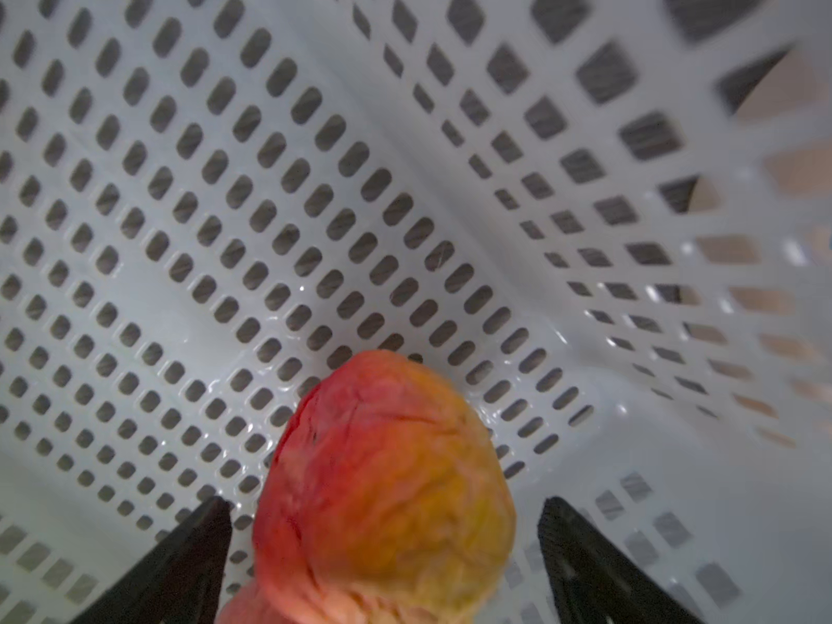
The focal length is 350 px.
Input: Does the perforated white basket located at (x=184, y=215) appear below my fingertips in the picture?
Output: No.
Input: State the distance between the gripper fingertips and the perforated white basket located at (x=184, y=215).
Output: Around 4.1 in to the perforated white basket located at (x=184, y=215).
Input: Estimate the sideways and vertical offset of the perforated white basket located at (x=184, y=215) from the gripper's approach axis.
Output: The in-plane displacement from the gripper axis to the perforated white basket located at (x=184, y=215) amounts to 2.6 in left and 2.6 in up.
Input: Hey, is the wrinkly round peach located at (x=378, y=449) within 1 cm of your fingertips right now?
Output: No
